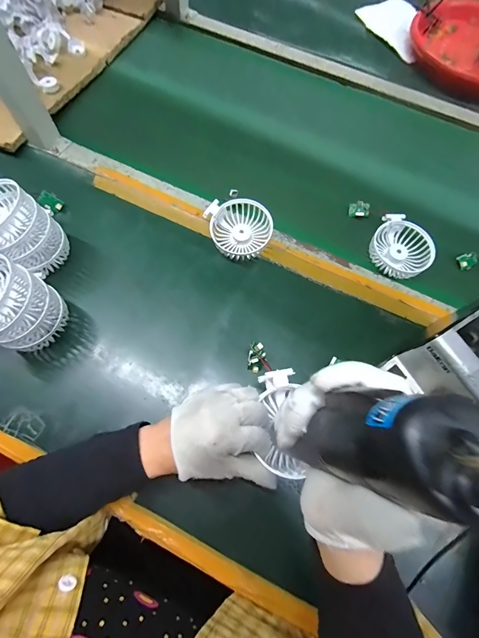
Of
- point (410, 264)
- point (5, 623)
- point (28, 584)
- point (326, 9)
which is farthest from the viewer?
point (326, 9)

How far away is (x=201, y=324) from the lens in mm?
432

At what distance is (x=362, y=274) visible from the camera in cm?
46.3

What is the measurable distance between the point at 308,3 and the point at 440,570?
106.4cm

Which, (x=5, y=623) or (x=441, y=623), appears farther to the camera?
(x=441, y=623)

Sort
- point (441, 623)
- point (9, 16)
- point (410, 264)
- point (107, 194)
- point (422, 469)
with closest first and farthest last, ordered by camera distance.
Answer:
1. point (422, 469)
2. point (441, 623)
3. point (410, 264)
4. point (107, 194)
5. point (9, 16)

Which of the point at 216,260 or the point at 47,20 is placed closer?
the point at 216,260

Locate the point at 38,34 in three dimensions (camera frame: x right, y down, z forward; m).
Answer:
(-0.375, -0.530, 0.582)

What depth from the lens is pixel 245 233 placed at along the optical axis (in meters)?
0.46

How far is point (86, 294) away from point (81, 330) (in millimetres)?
53

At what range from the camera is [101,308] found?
1.456 ft

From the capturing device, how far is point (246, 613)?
0.30 metres

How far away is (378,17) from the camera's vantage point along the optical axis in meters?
0.68

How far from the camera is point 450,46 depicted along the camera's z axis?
0.65m

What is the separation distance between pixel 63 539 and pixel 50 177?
20.15 inches

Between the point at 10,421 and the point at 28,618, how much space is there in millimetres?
233

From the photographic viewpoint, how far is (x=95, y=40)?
61.1 cm

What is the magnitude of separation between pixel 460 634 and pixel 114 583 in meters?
0.35

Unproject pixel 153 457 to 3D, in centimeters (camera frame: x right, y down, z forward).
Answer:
(-8.4, 13.6, 30.7)

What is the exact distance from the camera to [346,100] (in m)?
0.57

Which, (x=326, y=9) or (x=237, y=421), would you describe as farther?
(x=326, y=9)

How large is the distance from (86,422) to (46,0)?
776 mm

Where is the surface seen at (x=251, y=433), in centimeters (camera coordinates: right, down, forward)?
(1.1, 10.5, 28.7)
